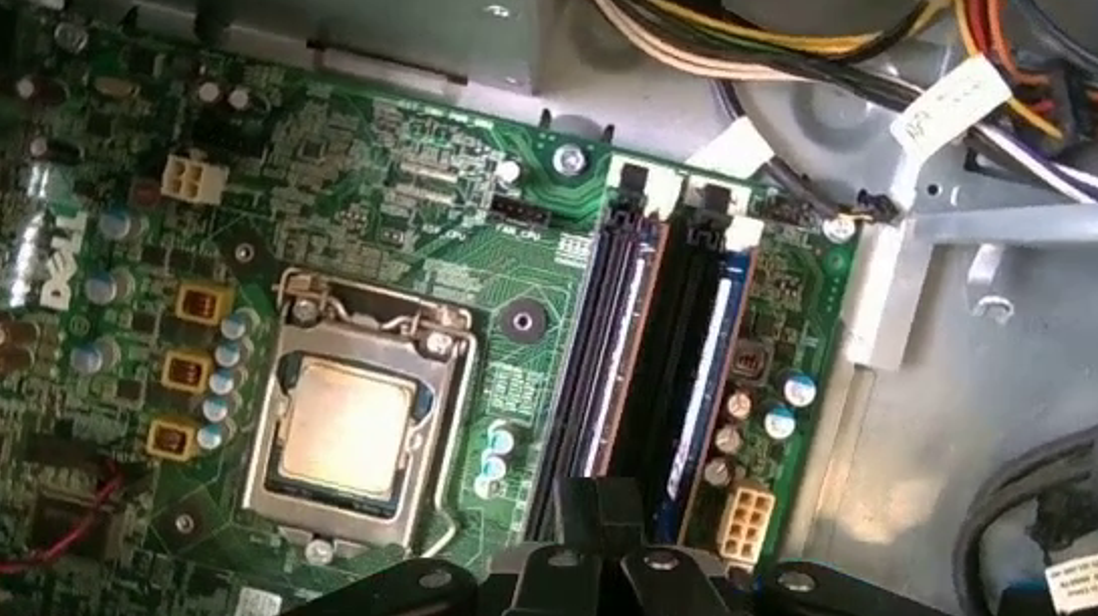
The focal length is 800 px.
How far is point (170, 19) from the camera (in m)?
0.211
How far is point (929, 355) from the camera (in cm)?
22.7
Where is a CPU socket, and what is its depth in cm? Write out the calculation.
Position in the image: (373, 363)
Endpoints: (335, 538), (385, 289)
Size in pixels = √((385 − 335)² + (538 − 289)²) = 254 px
True size ≈ 6.7 cm
Depth = focal length × true size ÷ size in pixels = 800 × 6.7 ÷ 254 = 21.1 cm
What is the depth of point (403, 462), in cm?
20.7
